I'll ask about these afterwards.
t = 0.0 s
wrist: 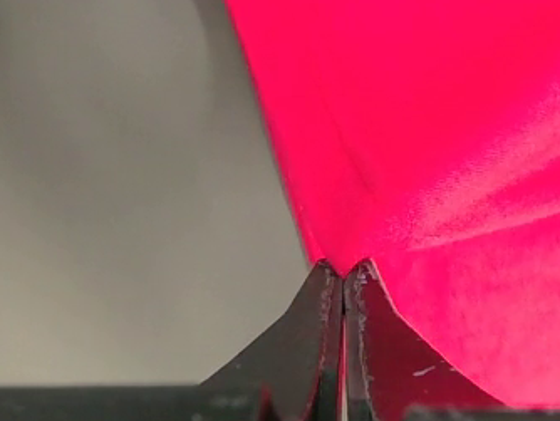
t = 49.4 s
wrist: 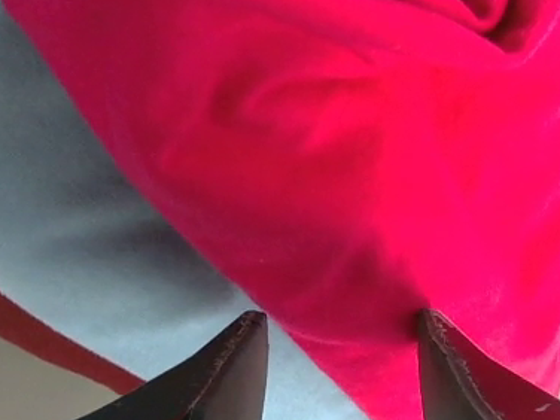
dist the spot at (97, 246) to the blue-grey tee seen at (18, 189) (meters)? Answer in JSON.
{"result_m": 0.02}
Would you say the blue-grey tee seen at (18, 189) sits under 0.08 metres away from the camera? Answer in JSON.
{"result": false}
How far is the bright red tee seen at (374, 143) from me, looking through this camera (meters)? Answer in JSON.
{"result_m": 0.14}
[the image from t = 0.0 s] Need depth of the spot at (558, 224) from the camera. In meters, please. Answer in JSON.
{"result_m": 0.23}
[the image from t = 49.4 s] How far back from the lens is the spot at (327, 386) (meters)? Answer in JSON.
{"result_m": 0.18}
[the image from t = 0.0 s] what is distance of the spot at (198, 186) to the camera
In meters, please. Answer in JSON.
{"result_m": 0.23}
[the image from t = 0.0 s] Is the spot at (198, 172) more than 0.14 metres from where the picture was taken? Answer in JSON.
{"result": true}
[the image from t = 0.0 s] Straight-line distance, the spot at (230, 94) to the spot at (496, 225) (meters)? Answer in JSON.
{"result_m": 0.10}
